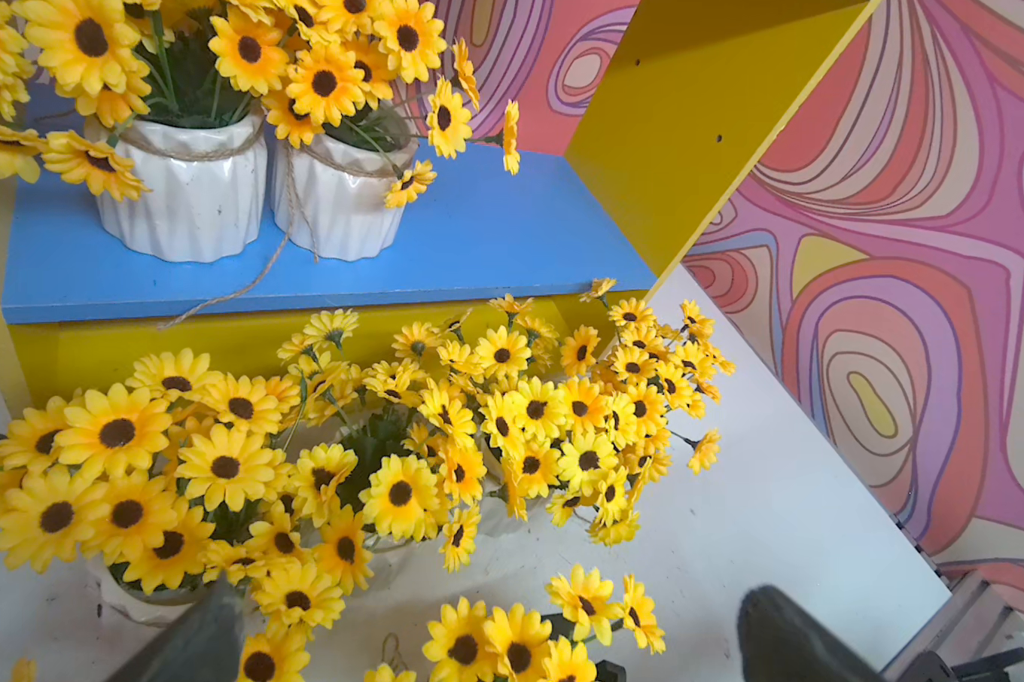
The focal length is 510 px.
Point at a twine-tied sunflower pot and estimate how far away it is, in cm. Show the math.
Pixel: (195, 216)
Opposite edges: (179, 127), (188, 261)
Apparent size = sqrt((188 - 179)^2 + (261 - 127)^2) = 134 px
Real size: about 7.5 cm
Depth = focal length * real size / apparent size = 510 * 7.5 / 134 = 28.5 cm
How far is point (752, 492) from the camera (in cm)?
57.2
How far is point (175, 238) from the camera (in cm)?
28.6
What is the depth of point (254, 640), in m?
0.207
